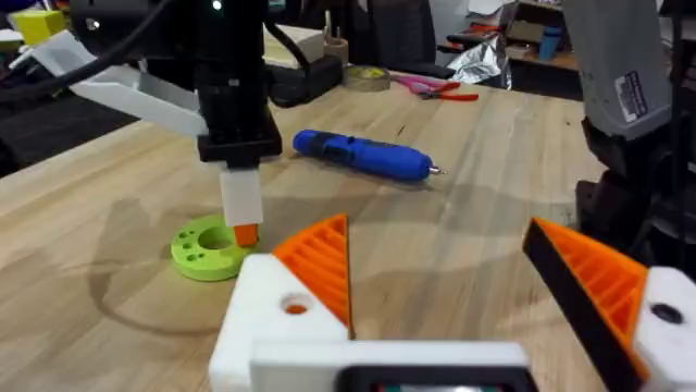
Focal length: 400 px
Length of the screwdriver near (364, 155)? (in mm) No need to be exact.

219 mm

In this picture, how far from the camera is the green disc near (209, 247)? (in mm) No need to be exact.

420 mm

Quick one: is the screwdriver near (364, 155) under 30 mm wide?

No

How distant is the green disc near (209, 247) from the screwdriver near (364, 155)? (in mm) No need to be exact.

238 mm

